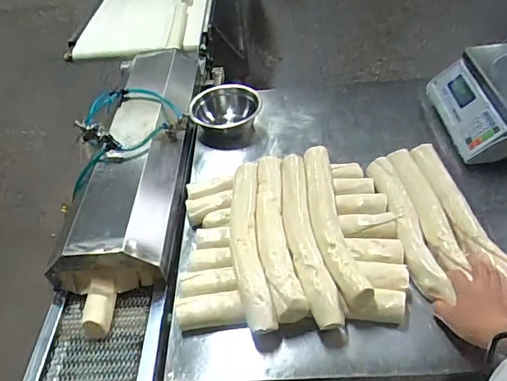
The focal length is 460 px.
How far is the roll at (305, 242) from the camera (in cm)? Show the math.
Edge pixels: (283, 159), (329, 328)
Real size ≈ 30.8 cm
Size in the image = sqrt((329 - 283)^2 + (328 - 159)^2) = 175 px
Depth = focal length * real size / size in the image = 460 * 30.8 / 175 = 81.0 cm
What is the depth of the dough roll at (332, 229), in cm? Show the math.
Edge pixels: (306, 150), (359, 308)
Real size ≈ 29.9 cm
Size in the image = sqrt((359 - 306)^2 + (308 - 150)^2) = 167 px
Depth = focal length * real size / size in the image = 460 * 29.9 / 167 = 82.4 cm
